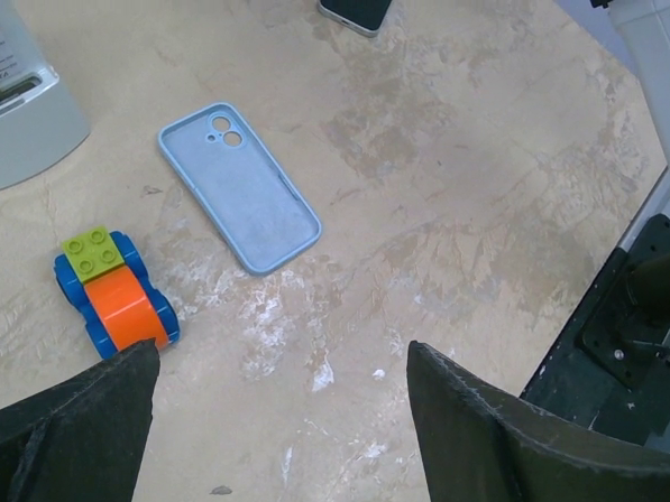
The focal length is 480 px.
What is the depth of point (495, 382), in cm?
41.6
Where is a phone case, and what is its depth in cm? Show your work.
Pixel: (219, 157)
Opposite edges: (190, 116), (292, 258)
Apparent size = √((292 - 190)² + (258 - 116)²) = 175 px
Physical size ≈ 15.4 cm
Depth = focal length × physical size / apparent size = 480 × 15.4 / 175 = 42.2 cm
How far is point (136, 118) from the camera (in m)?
0.409
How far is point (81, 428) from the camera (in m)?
0.097
